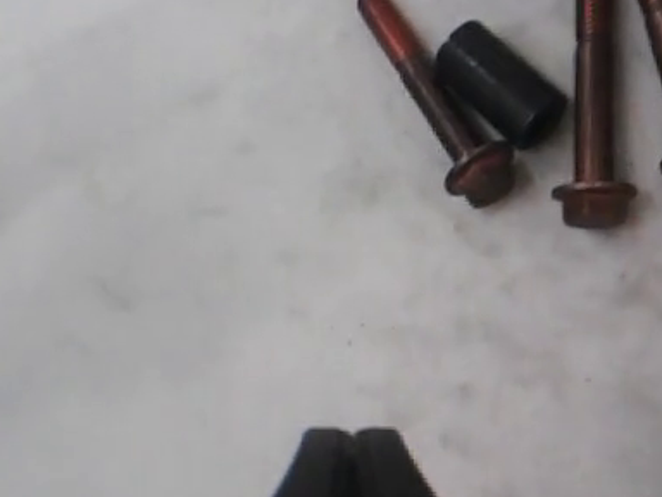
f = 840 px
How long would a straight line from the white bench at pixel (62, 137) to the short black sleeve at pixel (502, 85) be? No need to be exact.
0.17 m.

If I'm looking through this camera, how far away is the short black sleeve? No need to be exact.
0.21 m.

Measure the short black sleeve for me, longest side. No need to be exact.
0.04 m.

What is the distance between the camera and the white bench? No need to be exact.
0.30 m.

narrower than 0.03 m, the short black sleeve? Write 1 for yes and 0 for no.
1

